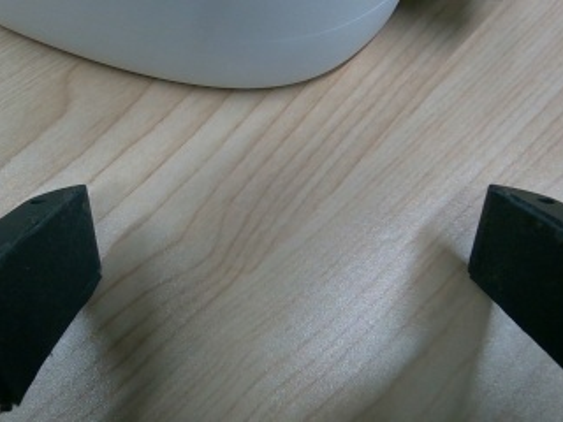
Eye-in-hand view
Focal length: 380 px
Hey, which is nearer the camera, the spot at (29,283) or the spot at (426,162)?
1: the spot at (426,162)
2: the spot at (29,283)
2

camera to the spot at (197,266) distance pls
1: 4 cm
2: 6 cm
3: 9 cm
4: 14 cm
3

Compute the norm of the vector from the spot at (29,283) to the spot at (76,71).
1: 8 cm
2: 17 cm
1

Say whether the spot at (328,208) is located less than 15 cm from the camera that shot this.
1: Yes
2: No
1

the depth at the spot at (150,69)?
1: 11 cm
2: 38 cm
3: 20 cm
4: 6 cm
1

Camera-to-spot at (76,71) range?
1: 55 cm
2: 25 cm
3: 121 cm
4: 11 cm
4

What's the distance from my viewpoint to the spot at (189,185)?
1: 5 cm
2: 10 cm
2

